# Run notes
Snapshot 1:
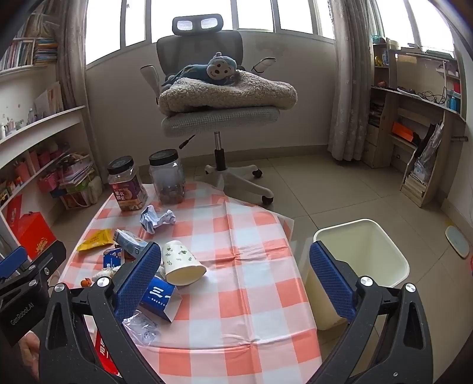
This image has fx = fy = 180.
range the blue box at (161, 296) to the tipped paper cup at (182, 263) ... 7.7 centimeters.
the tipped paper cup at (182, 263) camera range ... 31.0 centimeters.
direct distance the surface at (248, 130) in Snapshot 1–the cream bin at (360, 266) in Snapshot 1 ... 123.3 centimeters.
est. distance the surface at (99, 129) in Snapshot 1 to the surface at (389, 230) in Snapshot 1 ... 212.4 centimeters.
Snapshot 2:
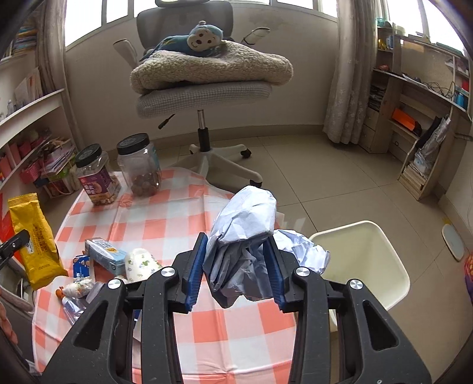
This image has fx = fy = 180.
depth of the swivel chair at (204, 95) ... 46.8 centimeters.
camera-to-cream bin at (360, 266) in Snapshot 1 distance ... 45.7 centimeters.
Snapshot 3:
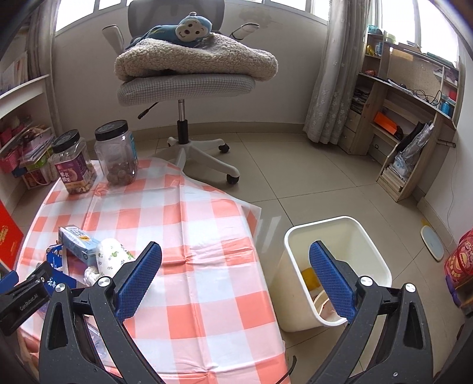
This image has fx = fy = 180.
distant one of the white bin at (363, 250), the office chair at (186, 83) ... The office chair.
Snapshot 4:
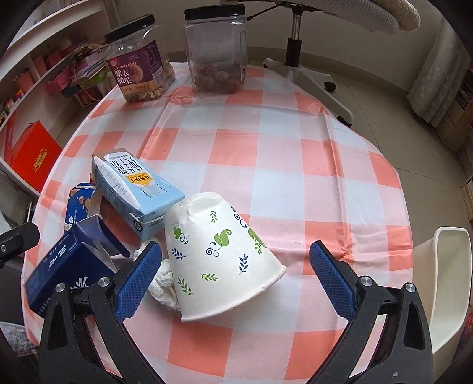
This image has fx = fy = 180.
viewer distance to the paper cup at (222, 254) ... 10.9 centimeters.
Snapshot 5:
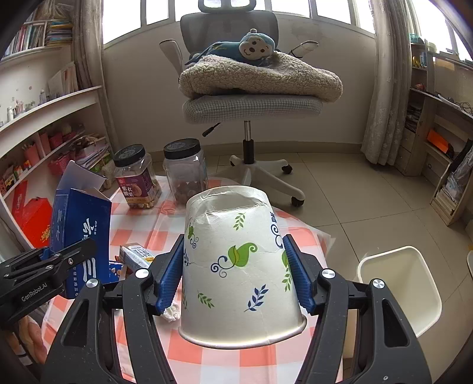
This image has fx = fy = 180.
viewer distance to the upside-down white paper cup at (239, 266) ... 7.6 centimeters.
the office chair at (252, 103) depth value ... 46.4 centimeters.
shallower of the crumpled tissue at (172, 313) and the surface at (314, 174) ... The crumpled tissue at (172, 313).
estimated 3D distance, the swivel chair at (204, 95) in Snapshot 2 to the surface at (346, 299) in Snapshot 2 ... 54.6 centimeters.
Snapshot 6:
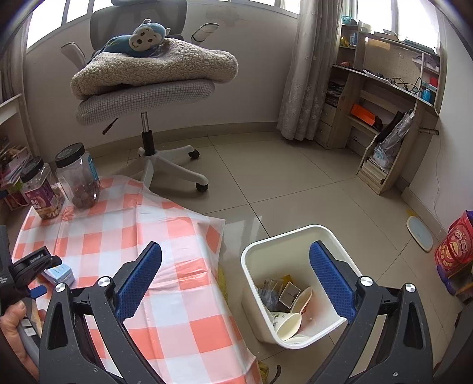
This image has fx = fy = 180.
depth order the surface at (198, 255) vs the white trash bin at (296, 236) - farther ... The white trash bin at (296, 236).
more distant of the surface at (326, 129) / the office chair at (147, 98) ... The surface at (326, 129).
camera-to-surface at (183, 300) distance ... 25.6 centimeters.
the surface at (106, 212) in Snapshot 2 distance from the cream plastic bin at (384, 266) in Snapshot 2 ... 76.6 centimeters.
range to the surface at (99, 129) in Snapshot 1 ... 112.8 centimeters.
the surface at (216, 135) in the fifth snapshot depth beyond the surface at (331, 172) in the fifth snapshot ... 21.4 centimeters.
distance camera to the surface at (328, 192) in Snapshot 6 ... 93.7 centimeters.
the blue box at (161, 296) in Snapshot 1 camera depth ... 26.3 centimeters.
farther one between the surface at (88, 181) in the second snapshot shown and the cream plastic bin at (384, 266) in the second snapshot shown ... The surface at (88, 181) in the second snapshot shown.
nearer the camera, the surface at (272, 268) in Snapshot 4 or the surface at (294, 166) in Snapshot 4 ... The surface at (272, 268) in Snapshot 4.
